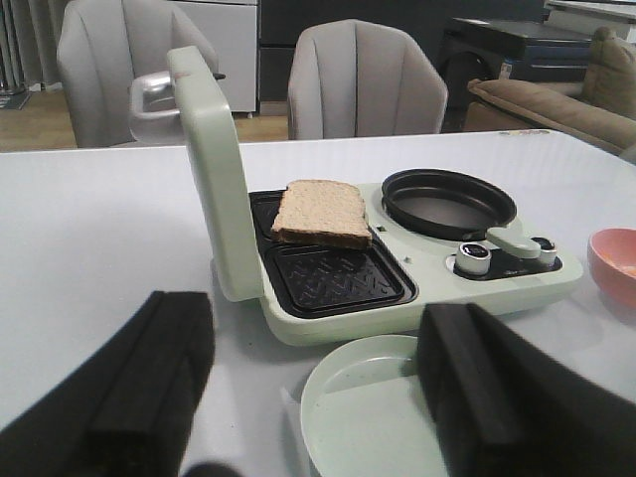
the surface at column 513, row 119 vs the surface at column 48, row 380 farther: The surface at column 513, row 119.
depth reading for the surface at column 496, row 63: 2.1 meters.
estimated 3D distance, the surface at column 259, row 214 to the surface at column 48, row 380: 0.3 meters.
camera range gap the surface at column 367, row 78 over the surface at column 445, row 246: 0.9 meters.
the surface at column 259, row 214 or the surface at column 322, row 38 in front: The surface at column 259, row 214.
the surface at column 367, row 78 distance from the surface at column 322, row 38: 0.2 meters.
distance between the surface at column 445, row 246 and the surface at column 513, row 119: 1.4 meters.
